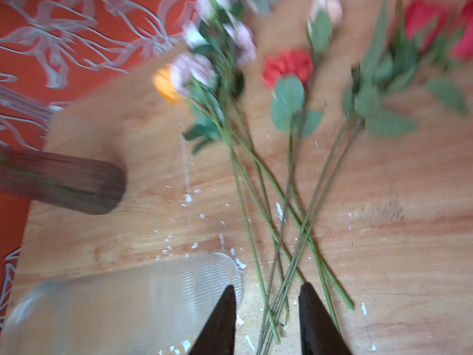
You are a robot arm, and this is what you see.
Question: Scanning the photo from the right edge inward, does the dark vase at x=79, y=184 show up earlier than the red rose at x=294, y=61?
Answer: No

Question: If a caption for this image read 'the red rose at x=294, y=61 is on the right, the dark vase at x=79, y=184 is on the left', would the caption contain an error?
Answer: No

